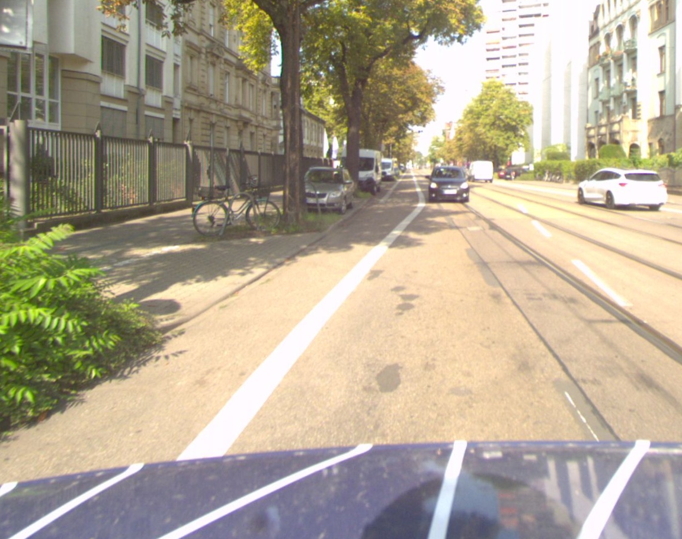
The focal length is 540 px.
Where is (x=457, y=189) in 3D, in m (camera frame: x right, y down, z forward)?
(4.68, -3.16, 21.01)

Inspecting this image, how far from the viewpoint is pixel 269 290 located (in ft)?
26.8

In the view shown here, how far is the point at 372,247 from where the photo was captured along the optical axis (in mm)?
11183

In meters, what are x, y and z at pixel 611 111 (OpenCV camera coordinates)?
(24.97, -14.27, 44.58)

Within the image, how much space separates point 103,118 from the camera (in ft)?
80.5

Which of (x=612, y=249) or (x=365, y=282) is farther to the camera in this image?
(x=612, y=249)

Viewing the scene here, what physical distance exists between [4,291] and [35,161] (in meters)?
8.32

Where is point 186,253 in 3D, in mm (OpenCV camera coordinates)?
(-2653, -376, 10775)

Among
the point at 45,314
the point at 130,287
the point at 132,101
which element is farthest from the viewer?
the point at 132,101

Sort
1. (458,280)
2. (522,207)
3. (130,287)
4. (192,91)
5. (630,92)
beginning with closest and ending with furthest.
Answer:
(458,280), (130,287), (522,207), (192,91), (630,92)

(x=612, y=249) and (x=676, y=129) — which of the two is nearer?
(x=612, y=249)

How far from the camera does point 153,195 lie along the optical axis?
52.5 ft

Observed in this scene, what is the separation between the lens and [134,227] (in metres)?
13.6

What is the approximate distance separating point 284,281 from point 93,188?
6845 millimetres

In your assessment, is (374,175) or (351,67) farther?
(374,175)

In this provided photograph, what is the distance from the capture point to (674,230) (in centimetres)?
1202

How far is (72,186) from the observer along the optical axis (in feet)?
41.7

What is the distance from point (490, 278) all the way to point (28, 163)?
8.82 meters

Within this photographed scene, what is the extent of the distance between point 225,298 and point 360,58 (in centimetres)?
1728

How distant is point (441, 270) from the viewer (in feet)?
27.2

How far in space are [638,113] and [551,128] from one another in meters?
34.3

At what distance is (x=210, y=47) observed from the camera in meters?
34.4

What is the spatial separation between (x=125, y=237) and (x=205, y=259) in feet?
10.2
